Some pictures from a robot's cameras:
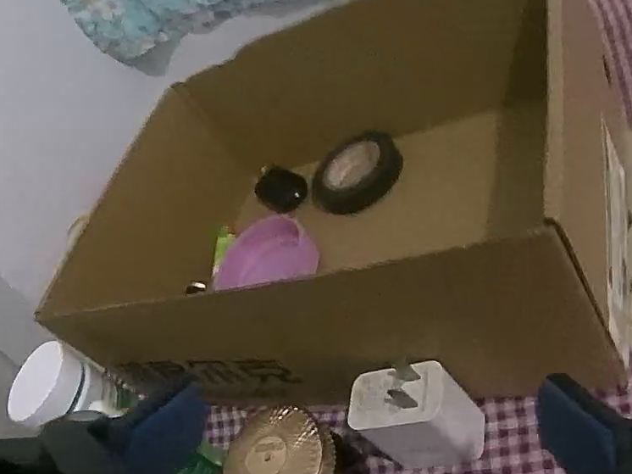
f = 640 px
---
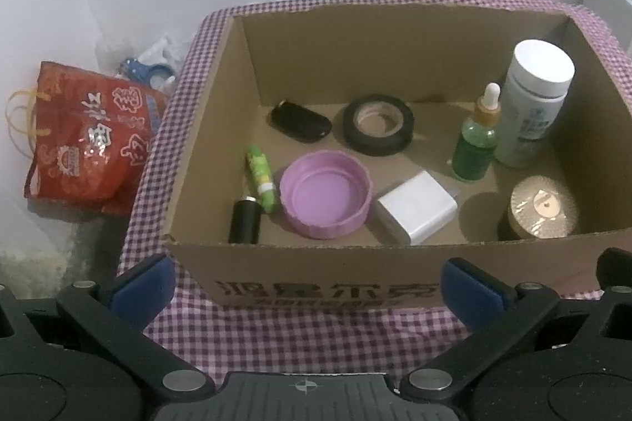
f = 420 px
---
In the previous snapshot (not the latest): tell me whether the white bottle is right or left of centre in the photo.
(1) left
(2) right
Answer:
1
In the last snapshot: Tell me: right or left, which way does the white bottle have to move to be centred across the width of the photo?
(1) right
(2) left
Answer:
2
